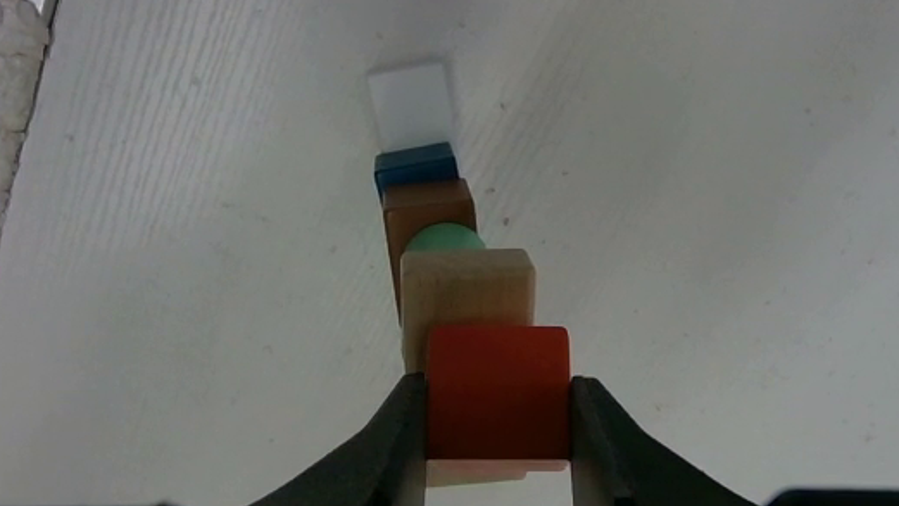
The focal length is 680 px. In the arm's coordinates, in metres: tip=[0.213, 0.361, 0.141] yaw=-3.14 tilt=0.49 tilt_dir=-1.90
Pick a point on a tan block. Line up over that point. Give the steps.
Tan block: pixel (451, 287)
Spot straight below the gripper: (506, 372)
Error right in the image ≈ -0.010 m
Error up in the image ≈ 0.014 m
Image right, in the arm's axes = (cos(yaw), sin(yaw)) = (cos(-3.14), sin(-3.14)) = (-1.000, -0.002)
Image up, in the arm's axes = (-sin(yaw), cos(yaw)) = (0.002, -1.000)
Move = error right × image right + error up × image up = -0.010 × (-1.000, -0.002) + 0.014 × (0.002, -1.000) = (0.010, -0.014) m
Target = tip + move = (0.213, 0.361) + (0.010, -0.014) = (0.223, 0.347) m
Distance to move = √(0.010² + (-0.014)²) = 0.017 m
Lined up before the move (within 0.02 m)? 0.017 < 0.02, so yes
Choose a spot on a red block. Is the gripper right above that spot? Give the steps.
Red block: pixel (496, 379)
Spot straight below the gripper: (506, 372)
Error right in the image ≈ -0.003 m
Error up in the image ≈ 0.003 m
Image right, in the arm's axes = (cos(yaw), sin(yaw)) = (cos(-3.14), sin(-3.14)) = (-1.000, -0.002)
Image up, in the arm's axes = (-sin(yaw), cos(yaw)) = (0.002, -1.000)
Move = error right × image right + error up × image up = -0.003 × (-1.000, -0.002) + 0.003 × (0.002, -1.000) = (0.003, -0.003) m
Target = tip + move = (0.213, 0.361) + (0.003, -0.003) = (0.216, 0.358) m
Distance to move = √(0.003² + (-0.003)²) = 0.004 m
Lined up (within 0.02 m)? 0.004 < 0.02, so yes
